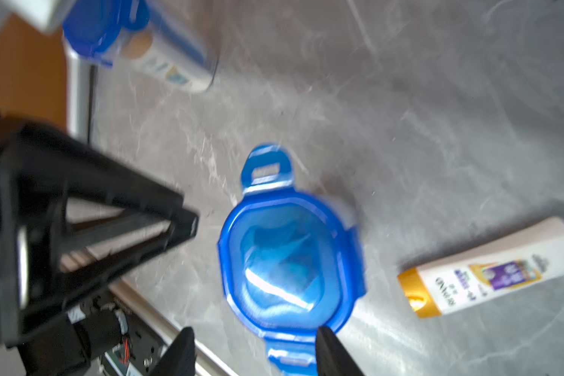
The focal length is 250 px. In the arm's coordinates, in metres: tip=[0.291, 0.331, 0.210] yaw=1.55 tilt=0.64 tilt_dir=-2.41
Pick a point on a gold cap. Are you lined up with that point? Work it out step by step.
Gold cap: at (422, 304)
Where the gripper would land if lowered straight down: (297, 294)
Gap right in the picture ≈ 0.072 m
Gap up in the picture ≈ -0.038 m
Picture right, in the arm's axes = (cos(yaw), sin(yaw)) = (cos(1.55), sin(1.55)) = (0.021, 1.000)
Picture up, in the arm's axes = (-sin(yaw), cos(yaw)) = (-1.000, 0.021)
Move = gap right × picture right + gap up × picture up = 0.072 × (0.021, 1.000) + (-0.038) × (-1.000, 0.021) = (0.040, 0.071) m
Target = tip + move = (0.291, 0.331) + (0.040, 0.071) = (0.331, 0.402) m
Distance to move = √(0.040² + 0.071²) = 0.081 m
Lined up (within 0.02 m)? 0.081 ≥ 0.02, so no
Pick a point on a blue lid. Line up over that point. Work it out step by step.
Blue lid: at (289, 252)
Where the gripper would land if lowered straight down: (297, 294)
Gap right in the picture ≈ -0.004 m
Gap up in the picture ≈ 0.021 m
Picture right, in the arm's axes = (cos(yaw), sin(yaw)) = (cos(1.55), sin(1.55)) = (0.021, 1.000)
Picture up, in the arm's axes = (-sin(yaw), cos(yaw)) = (-1.000, 0.021)
Move = gap right × picture right + gap up × picture up = -0.004 × (0.021, 1.000) + 0.021 × (-1.000, 0.021) = (-0.021, -0.004) m
Target = tip + move = (0.291, 0.331) + (-0.021, -0.004) = (0.270, 0.327) m
Distance to move = √((-0.021)² + (-0.004)²) = 0.021 m
Already lined up (within 0.02 m)? 0.021 ≥ 0.02, so no
